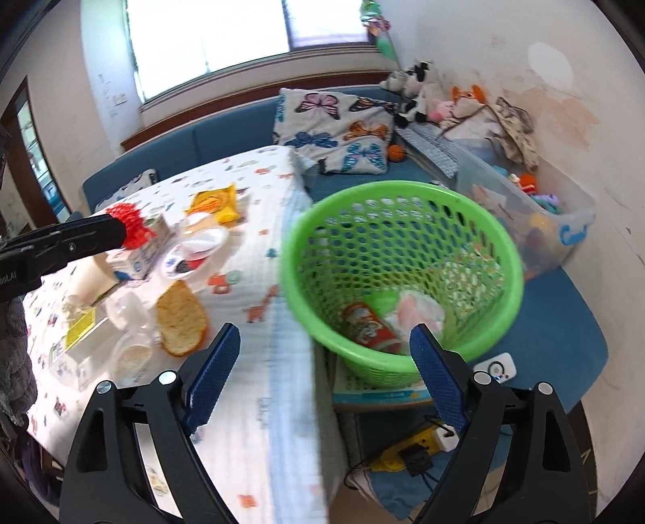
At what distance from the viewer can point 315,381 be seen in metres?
0.178

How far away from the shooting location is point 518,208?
0.438 meters

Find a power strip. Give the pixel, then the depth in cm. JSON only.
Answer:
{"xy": [411, 448], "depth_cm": 29.9}

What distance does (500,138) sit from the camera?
0.613 meters

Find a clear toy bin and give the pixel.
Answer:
(536, 210)

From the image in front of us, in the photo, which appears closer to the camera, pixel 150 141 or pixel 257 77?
pixel 150 141

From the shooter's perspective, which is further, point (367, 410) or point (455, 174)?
point (455, 174)

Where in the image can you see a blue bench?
[556, 335]

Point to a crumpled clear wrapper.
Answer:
(419, 310)

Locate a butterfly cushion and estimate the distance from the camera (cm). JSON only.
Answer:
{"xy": [339, 129], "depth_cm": 105.5}

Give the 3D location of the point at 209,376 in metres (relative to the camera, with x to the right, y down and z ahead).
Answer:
(-0.042, 0.042, 0.076)

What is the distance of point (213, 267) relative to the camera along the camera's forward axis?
269 millimetres

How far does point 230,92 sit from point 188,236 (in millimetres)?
1875

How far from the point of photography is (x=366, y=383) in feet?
1.236

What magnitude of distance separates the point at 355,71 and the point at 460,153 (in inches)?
51.15

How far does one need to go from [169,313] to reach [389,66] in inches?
79.86

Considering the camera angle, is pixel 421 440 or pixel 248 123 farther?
pixel 248 123

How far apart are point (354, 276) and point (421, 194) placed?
0.178m

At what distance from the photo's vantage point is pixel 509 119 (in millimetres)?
540

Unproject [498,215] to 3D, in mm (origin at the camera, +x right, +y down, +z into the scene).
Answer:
(453, -117, 523)

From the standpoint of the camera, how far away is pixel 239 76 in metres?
1.443

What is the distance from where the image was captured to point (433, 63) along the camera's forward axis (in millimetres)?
862

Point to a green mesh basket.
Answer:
(512, 258)
